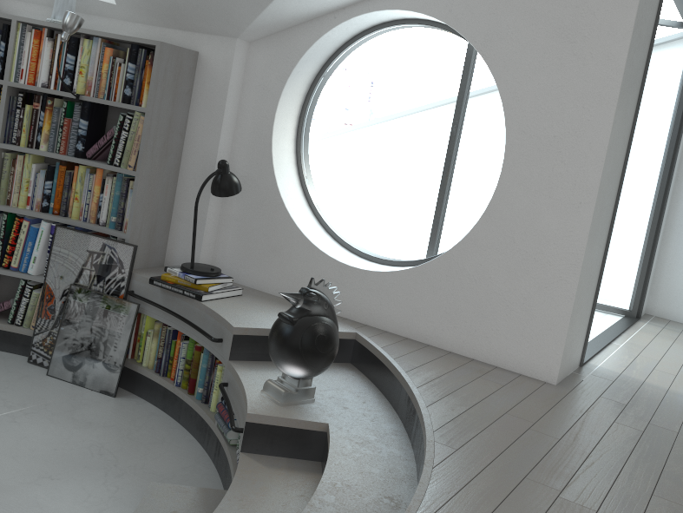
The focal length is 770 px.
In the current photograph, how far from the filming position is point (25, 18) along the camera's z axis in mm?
4621

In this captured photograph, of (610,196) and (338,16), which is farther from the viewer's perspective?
(338,16)

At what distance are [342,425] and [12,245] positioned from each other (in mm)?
2676

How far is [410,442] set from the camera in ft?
10.8

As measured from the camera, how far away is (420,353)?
157 inches

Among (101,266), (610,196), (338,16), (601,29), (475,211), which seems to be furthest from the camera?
(475,211)

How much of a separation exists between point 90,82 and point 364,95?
103 ft

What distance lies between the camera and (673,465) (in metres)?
3.05

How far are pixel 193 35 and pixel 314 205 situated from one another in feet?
4.24

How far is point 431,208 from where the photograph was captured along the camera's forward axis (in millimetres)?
24392

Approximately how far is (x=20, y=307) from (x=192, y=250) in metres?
1.33

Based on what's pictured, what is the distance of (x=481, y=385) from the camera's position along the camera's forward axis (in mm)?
3639

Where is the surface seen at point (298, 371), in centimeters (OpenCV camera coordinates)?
(-19, 50, 341)

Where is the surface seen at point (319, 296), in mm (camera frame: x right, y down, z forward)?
(-96, 176, 3455)

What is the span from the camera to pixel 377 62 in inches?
1379

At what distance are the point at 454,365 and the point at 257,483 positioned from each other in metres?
1.26

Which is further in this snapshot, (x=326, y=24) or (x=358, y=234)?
(x=358, y=234)

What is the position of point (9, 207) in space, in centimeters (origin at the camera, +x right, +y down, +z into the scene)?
(-204, -31, 484)

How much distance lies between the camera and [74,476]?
11.8ft

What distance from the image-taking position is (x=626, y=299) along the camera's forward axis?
1059 inches

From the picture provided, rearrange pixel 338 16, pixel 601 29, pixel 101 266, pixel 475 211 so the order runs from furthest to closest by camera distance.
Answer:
pixel 475 211 → pixel 101 266 → pixel 338 16 → pixel 601 29

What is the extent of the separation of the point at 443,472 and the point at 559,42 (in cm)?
225

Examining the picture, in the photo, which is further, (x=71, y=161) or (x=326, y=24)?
(x=71, y=161)
